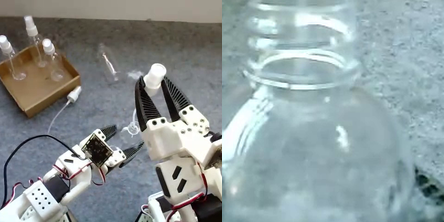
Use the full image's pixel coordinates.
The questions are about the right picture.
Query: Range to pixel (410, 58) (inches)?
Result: Roughly 14.4 in from the viewpoint.
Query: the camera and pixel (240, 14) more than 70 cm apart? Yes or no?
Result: No.
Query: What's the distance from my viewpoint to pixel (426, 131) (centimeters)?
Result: 30.7 cm, roughly.
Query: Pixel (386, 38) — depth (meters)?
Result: About 0.387 m from the camera.
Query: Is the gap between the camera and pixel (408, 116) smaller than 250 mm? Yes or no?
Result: No.
